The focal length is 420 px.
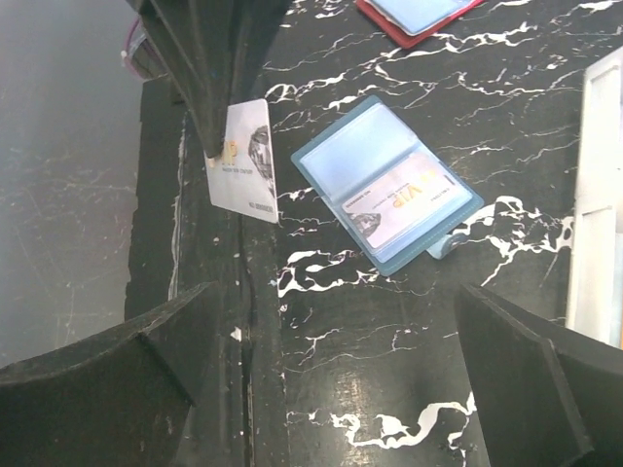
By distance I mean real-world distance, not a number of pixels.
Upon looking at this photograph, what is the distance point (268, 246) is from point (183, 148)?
167mm

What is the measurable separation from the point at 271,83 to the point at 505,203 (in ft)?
0.94

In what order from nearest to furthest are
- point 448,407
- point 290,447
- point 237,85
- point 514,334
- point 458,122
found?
point 514,334 → point 237,85 → point 448,407 → point 290,447 → point 458,122

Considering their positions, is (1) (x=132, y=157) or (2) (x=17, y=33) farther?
(2) (x=17, y=33)

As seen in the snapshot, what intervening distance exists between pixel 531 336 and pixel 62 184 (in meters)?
0.55

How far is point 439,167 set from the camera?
1.173 feet

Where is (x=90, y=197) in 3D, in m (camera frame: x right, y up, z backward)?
(-0.248, 0.041, -0.492)

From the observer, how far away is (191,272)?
410mm

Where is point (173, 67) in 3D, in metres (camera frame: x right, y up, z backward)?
(-0.070, 0.085, -0.222)

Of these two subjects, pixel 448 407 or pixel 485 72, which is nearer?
pixel 448 407

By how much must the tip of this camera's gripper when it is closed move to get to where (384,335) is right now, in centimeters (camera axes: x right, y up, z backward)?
(4.8, -5.9, -17.8)

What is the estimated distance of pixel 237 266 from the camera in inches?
15.72

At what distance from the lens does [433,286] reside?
329 millimetres

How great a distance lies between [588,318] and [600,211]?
75 millimetres

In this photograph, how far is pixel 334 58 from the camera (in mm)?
464

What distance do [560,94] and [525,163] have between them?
0.08m

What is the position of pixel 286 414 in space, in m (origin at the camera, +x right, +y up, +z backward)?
(-0.019, -0.141, -0.326)

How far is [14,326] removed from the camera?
448 mm

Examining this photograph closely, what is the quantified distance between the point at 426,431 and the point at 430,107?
0.28m

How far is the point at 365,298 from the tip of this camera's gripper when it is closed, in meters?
0.20

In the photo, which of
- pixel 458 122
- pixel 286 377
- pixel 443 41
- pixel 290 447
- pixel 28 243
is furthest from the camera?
pixel 28 243

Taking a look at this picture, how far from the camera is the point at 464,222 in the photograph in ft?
1.12

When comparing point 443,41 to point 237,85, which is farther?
point 443,41

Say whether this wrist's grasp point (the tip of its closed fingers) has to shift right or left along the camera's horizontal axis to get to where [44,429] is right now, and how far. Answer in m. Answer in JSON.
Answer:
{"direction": "left", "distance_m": 0.049}

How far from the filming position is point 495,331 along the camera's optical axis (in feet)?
0.35

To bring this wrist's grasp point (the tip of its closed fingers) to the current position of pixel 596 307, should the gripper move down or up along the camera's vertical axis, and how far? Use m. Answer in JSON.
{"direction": "down", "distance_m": 0.026}

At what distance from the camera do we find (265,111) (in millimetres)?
181
